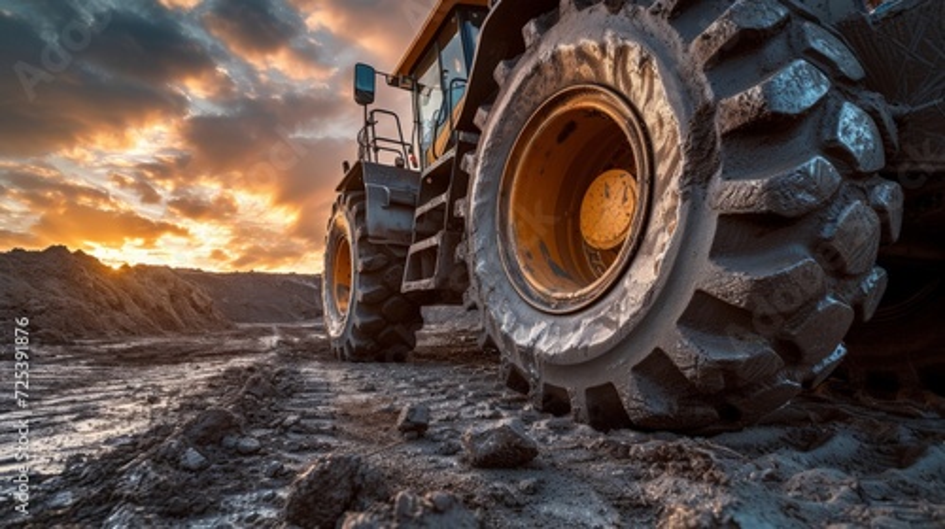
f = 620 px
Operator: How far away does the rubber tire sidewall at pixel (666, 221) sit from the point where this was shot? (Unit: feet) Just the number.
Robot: 6.4
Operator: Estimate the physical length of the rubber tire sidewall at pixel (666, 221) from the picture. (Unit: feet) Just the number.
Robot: 4.0
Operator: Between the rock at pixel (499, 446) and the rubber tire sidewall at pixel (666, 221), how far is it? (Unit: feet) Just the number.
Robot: 2.8
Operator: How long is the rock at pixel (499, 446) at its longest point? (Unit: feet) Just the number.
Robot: 0.7
